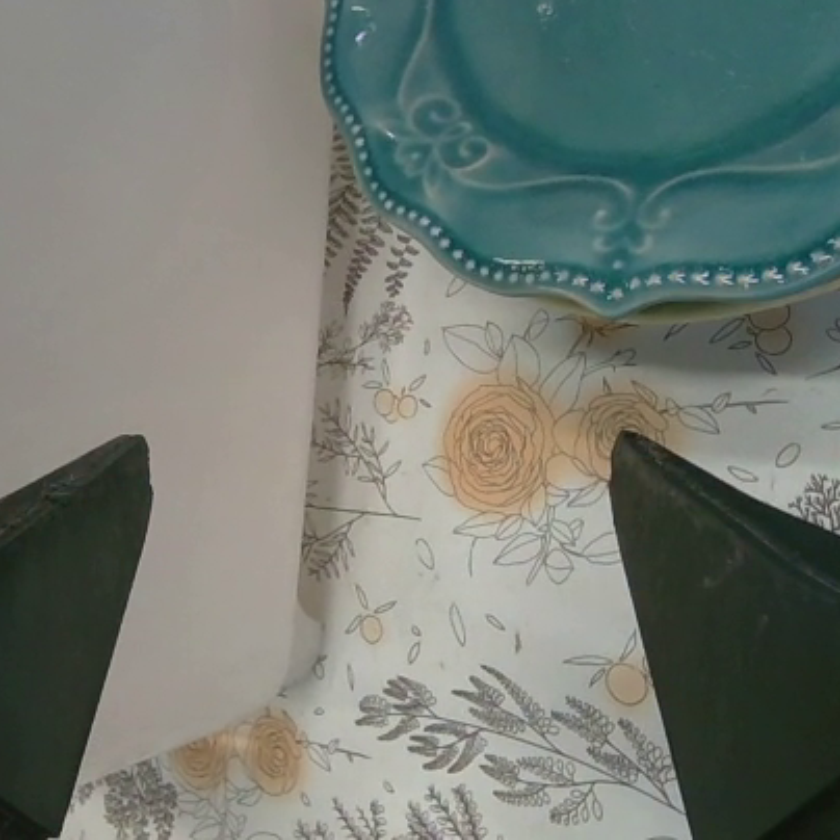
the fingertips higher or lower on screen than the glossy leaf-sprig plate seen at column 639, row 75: Lower.
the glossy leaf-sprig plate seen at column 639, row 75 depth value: 192 mm.
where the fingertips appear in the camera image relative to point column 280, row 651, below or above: Above.
